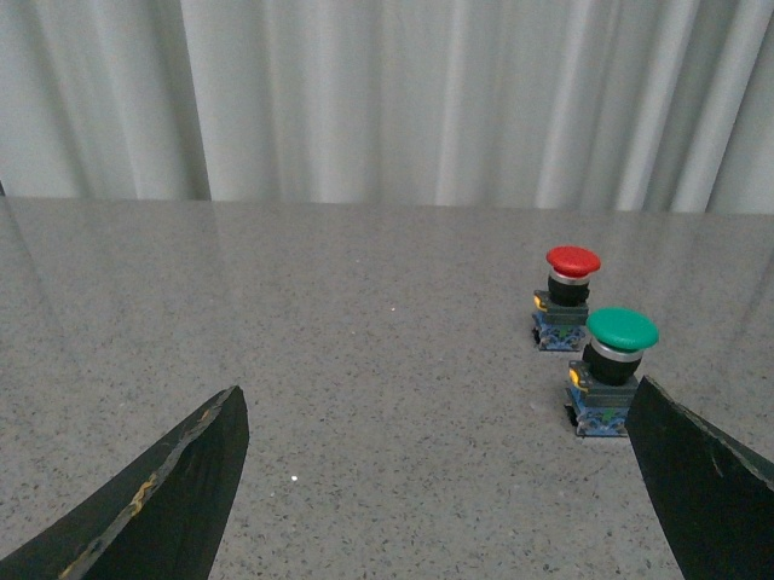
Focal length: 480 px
With the gripper as reference, the green button at (622, 329) sits to the right.
Compared with the fingertips, the red cap at (571, 260) sits off to the side by 12 centimeters to the right.
The fingertips would come level with the green button at (622, 329) after a forward move of 14 centimeters.
The axial distance from the jaws to the red cap at (571, 260) is 23 centimeters.
